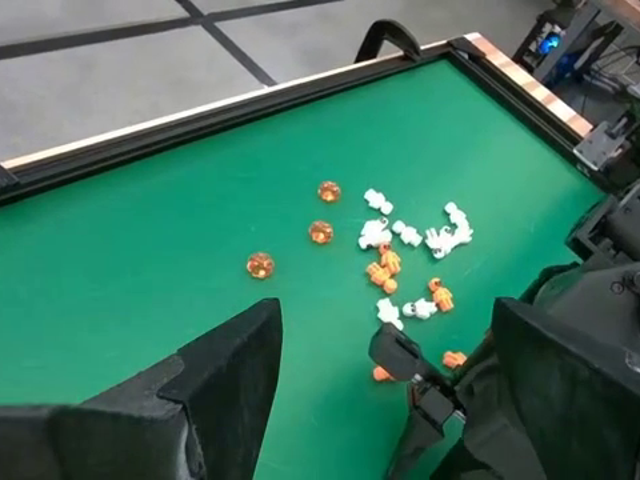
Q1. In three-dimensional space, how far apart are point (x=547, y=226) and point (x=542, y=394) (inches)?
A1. 21.9 in

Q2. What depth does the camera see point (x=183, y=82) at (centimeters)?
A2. 185.8 cm

